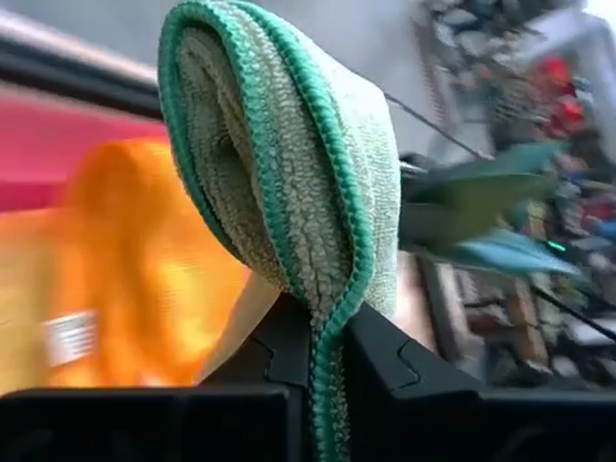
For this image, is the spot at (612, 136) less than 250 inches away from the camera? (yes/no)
Yes
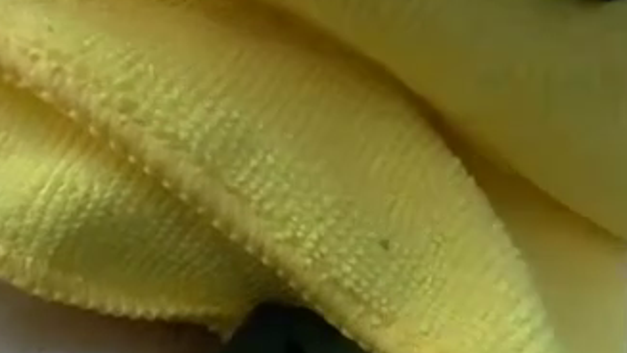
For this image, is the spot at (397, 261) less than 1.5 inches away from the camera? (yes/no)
No
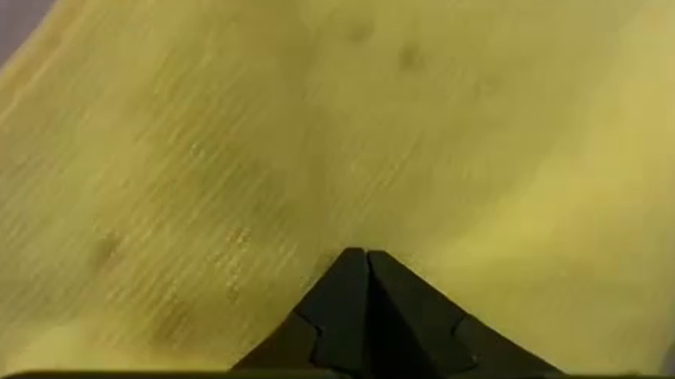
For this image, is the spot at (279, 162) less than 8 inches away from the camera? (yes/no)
Yes
